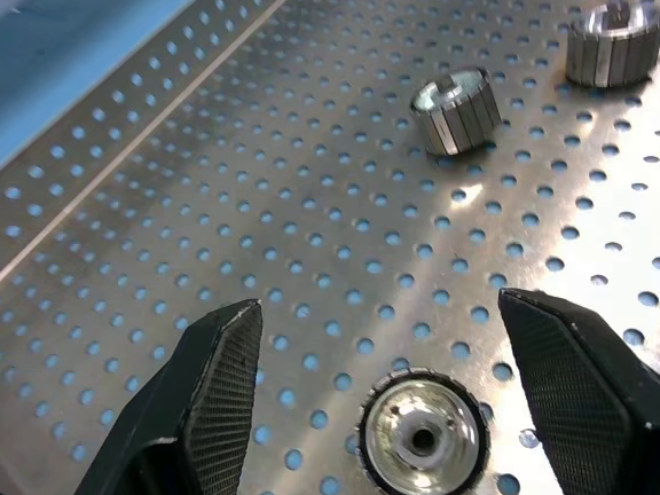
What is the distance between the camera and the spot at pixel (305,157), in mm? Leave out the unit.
238

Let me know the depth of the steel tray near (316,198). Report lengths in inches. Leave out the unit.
9

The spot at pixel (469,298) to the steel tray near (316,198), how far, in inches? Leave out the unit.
3

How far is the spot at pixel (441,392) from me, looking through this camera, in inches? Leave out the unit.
6

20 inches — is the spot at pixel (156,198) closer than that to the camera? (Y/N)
Y.

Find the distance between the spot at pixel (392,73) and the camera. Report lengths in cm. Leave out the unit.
25

